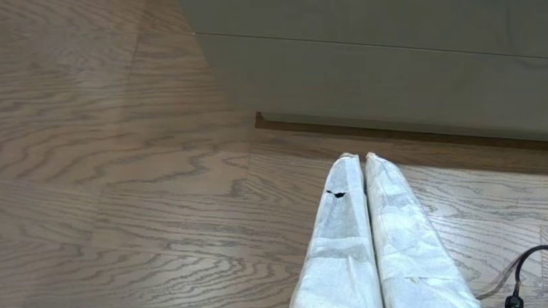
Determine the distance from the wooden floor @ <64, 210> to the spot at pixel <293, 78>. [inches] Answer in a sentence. My estimate is 22.6 in.
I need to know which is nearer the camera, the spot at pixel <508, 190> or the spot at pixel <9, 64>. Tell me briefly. The spot at pixel <508, 190>, by the look of it.
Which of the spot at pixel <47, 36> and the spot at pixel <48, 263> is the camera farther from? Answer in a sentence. It's the spot at pixel <47, 36>.
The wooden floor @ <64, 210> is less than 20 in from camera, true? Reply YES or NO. NO
